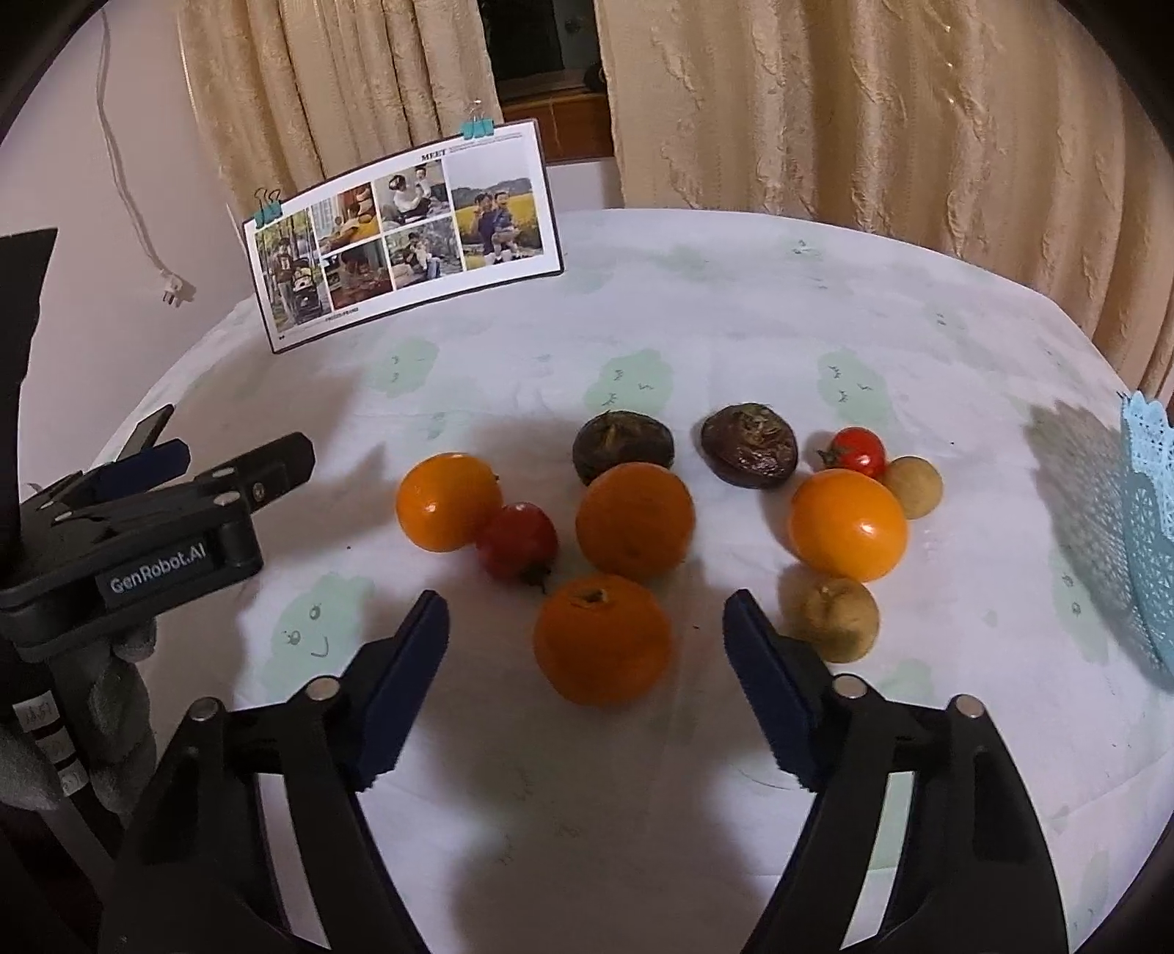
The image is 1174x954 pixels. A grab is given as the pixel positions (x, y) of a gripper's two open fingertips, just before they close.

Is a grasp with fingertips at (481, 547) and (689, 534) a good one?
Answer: No

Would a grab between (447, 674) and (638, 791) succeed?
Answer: No

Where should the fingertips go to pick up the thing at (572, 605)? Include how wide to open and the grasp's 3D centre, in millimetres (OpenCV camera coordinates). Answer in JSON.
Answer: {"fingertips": [[509, 676], [701, 627]], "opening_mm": 60, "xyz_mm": [7, 51, 128]}

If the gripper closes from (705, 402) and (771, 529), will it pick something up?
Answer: Yes

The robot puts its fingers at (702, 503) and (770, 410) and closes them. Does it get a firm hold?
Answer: Yes

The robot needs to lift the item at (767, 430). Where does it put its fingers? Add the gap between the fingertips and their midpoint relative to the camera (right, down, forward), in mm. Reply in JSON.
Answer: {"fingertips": [[719, 399], [777, 530]], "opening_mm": 76, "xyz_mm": [67, -11, 176]}

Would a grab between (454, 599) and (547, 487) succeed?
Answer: Yes

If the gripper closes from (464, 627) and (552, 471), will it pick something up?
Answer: Yes

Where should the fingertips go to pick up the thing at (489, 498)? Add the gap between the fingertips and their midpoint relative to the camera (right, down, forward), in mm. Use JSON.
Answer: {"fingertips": [[449, 592], [522, 471]], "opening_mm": 59, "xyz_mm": [-35, 17, 166]}

